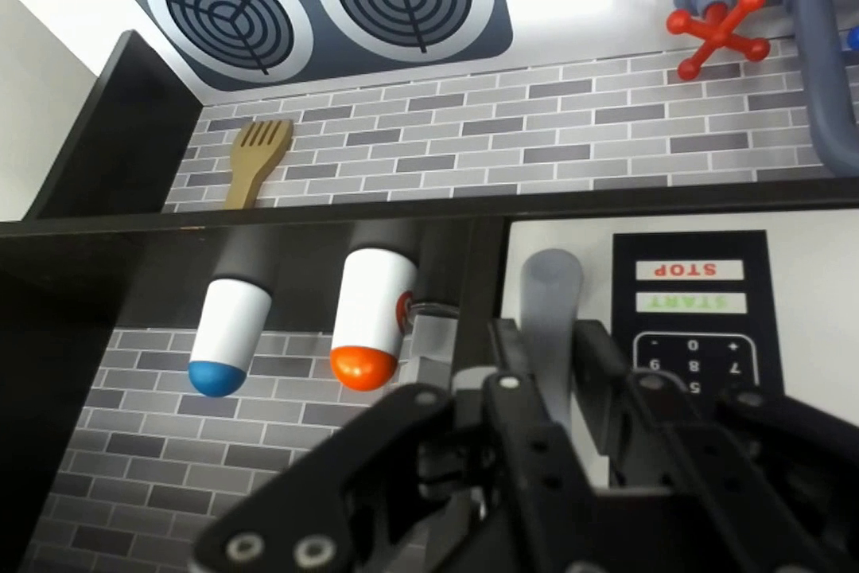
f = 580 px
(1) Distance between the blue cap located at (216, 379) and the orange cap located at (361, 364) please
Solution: 0.096 metres
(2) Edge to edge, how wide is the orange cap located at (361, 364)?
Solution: 0.018 metres
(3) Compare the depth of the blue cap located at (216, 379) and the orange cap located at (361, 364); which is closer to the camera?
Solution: The orange cap
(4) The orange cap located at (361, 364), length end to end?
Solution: 0.026 metres
